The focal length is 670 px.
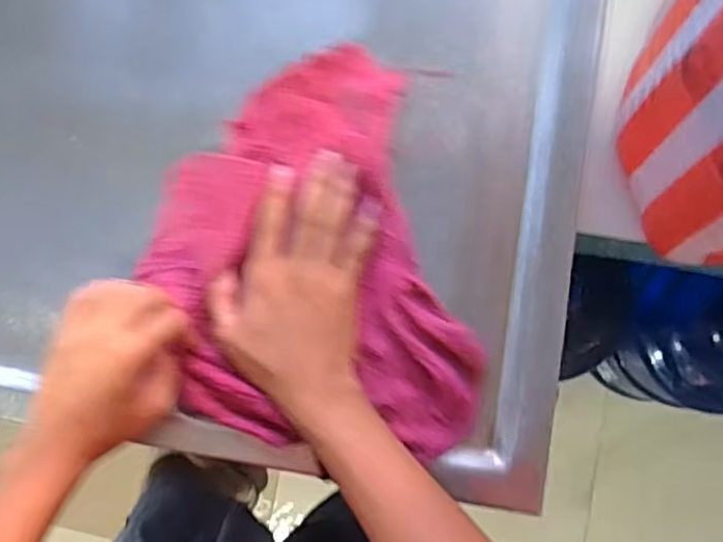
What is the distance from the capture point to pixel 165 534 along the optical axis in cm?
62.9

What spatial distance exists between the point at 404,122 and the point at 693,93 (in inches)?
7.58

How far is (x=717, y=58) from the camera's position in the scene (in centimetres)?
39.6

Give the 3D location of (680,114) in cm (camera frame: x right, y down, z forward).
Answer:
(20.2, -9.9, 43.9)

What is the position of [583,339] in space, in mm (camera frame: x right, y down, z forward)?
(308, 95, 957)

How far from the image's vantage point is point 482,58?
51.5cm

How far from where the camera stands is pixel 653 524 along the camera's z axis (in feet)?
4.398

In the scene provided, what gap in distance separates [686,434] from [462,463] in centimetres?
100.4

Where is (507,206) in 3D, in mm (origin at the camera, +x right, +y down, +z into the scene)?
(105, -47, 494)

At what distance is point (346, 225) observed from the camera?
489 millimetres

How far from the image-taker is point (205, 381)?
47.1 cm

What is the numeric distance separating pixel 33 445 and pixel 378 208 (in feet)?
0.908

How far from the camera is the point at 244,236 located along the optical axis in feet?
1.603

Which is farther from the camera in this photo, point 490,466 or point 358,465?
point 490,466

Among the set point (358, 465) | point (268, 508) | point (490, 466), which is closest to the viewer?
point (358, 465)

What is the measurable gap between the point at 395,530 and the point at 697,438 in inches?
43.14

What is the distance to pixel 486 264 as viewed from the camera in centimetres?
48.9

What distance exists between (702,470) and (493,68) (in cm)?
111.0

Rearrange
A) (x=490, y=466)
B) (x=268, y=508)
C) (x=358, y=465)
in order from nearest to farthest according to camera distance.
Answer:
(x=358, y=465), (x=490, y=466), (x=268, y=508)

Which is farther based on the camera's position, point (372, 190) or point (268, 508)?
point (268, 508)

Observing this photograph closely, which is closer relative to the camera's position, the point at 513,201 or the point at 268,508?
the point at 513,201

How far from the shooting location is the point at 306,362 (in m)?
0.450

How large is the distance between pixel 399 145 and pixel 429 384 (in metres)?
0.179
